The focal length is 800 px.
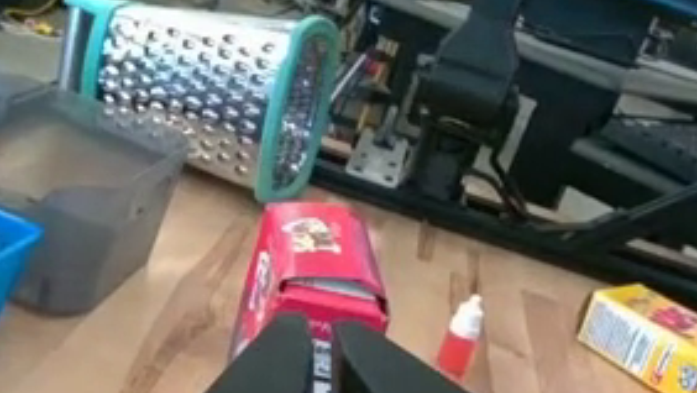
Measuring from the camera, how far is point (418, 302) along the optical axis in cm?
62.2

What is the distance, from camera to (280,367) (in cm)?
8.7

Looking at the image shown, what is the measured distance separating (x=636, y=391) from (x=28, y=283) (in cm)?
43.3

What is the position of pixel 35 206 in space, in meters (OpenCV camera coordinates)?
(-0.167, 0.005, 0.411)

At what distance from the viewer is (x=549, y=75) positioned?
1093 mm

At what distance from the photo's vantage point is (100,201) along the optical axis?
0.414m

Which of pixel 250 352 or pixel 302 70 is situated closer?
pixel 250 352

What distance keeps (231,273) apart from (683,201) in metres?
0.472

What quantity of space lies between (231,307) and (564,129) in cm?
69.4

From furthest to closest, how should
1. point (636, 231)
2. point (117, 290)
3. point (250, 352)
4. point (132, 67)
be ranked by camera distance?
point (636, 231), point (132, 67), point (117, 290), point (250, 352)

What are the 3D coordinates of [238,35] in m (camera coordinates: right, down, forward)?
(-0.095, -0.136, 0.675)

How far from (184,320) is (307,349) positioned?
1.344 feet

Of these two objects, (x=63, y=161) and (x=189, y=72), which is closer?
(x=63, y=161)

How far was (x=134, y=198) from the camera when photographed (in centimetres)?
44.0

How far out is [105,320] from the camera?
0.460 meters

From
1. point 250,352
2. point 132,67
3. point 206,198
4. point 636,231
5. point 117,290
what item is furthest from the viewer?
point 636,231

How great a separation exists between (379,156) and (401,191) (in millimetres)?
54

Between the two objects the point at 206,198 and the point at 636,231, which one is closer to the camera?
the point at 206,198

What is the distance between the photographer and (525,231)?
2.613 ft

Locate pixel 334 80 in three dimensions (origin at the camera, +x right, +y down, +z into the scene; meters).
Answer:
(-0.015, -0.105, 0.729)

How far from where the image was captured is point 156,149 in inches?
20.56

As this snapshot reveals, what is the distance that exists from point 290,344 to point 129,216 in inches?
14.58

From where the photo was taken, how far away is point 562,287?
2.403ft
